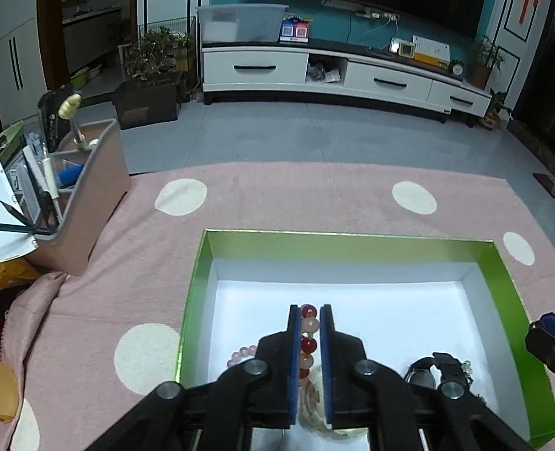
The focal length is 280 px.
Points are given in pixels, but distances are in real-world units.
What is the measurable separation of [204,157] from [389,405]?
126.4 cm

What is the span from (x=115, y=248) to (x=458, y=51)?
7.971ft

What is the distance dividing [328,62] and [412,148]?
751mm

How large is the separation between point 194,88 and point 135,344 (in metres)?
1.752

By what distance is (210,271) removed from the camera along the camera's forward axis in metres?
0.234

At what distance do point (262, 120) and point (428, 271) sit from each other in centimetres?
138.9

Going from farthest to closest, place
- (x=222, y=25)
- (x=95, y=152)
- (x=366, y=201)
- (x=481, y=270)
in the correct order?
1. (x=222, y=25)
2. (x=366, y=201)
3. (x=95, y=152)
4. (x=481, y=270)

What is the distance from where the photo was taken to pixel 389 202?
0.366 m

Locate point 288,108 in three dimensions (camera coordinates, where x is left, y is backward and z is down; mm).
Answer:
(-52, -1601, -708)

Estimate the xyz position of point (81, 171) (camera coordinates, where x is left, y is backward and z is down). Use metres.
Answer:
(0.241, -0.278, -0.068)

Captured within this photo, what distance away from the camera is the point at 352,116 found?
1.602 metres

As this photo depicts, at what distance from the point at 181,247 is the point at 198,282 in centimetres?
11.3

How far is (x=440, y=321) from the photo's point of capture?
0.239 metres

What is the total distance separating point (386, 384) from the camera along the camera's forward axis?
6.5 centimetres

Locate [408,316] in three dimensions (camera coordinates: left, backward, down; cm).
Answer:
(-12.8, -24.4, 8.9)

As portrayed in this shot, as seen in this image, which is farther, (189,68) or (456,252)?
(189,68)

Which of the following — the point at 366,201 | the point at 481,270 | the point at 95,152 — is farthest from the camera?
the point at 366,201

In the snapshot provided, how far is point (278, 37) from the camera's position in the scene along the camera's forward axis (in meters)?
1.356

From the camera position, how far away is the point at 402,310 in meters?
0.249

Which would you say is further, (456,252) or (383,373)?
(456,252)

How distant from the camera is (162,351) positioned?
0.709 ft

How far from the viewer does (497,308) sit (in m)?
0.202
